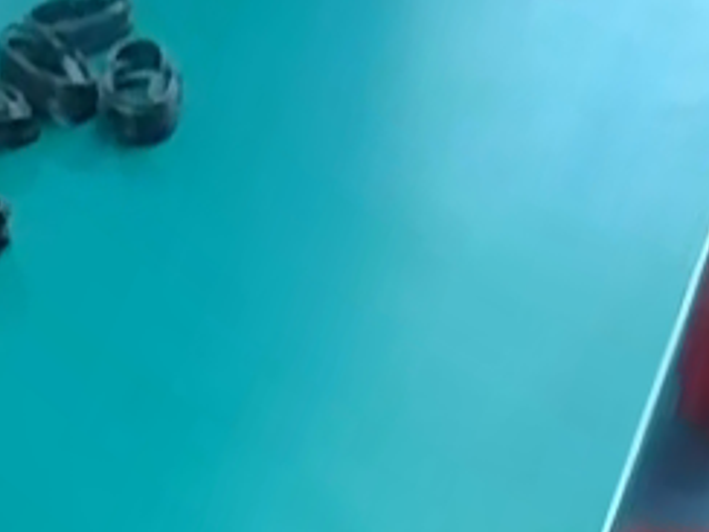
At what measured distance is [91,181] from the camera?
2.507 ft

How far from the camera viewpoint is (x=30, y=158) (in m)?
0.756

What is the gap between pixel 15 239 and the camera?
701 millimetres

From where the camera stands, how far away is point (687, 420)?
52.17 inches

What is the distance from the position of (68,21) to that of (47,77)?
0.201ft

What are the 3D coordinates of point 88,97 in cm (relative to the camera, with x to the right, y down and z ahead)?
(-12.8, -8.1, 77.7)

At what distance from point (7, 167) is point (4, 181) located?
0.013 meters

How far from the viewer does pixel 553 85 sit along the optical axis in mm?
841

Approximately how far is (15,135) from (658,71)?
316mm

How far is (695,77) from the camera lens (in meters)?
0.799

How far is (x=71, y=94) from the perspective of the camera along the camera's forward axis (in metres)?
0.779

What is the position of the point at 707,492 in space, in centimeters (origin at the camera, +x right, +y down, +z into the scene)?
(29.5, 19.0, 137.4)

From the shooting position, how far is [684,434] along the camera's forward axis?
1333 mm

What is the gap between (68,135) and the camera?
77.4cm

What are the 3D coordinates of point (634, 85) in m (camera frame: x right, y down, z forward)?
(0.139, -0.090, 0.819)
